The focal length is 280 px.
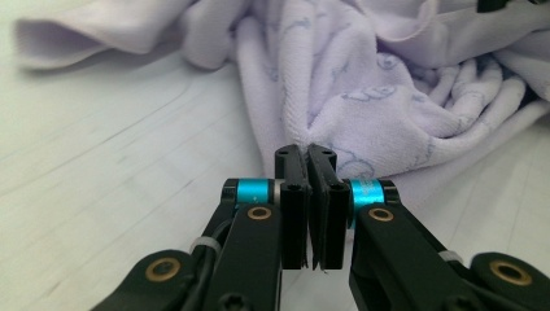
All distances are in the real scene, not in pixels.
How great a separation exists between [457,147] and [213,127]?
135mm

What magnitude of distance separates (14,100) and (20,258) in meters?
0.109

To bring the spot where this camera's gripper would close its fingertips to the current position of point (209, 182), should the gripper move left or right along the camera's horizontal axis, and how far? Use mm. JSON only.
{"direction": "left", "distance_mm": 44}

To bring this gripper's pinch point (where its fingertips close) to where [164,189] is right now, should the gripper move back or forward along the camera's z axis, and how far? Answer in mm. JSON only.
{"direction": "forward", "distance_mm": 30}

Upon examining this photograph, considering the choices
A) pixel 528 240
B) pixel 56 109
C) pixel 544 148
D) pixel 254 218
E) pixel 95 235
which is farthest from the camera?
pixel 544 148

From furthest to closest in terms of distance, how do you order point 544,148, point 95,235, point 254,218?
1. point 544,148
2. point 95,235
3. point 254,218

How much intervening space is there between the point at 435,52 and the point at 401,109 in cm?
9.5

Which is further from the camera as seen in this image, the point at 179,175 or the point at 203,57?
the point at 203,57

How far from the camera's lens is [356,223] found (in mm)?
72

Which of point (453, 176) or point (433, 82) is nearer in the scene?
point (453, 176)

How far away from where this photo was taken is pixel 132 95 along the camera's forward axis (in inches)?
7.27

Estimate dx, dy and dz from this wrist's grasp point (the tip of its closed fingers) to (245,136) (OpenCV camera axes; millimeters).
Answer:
(-28, -19, 58)

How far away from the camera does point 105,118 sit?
0.555ft

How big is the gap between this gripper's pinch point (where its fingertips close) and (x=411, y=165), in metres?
0.056

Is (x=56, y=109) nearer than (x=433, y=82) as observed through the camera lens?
Yes

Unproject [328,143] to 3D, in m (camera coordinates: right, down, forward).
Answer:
(0.024, -0.006, 0.128)

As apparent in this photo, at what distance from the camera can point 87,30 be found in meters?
0.179

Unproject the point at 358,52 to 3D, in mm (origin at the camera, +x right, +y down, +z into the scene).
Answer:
(49, -61, 166)

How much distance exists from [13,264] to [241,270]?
0.120 m

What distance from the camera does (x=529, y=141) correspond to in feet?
0.644

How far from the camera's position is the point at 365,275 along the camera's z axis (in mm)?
71

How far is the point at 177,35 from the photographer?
8.64 inches

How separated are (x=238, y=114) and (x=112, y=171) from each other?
79 millimetres

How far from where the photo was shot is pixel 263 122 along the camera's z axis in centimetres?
14.7

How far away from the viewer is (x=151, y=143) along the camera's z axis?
0.161 meters

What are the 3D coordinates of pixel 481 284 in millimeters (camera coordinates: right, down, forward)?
(39, 25, 53)

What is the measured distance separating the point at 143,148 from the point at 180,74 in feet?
0.234
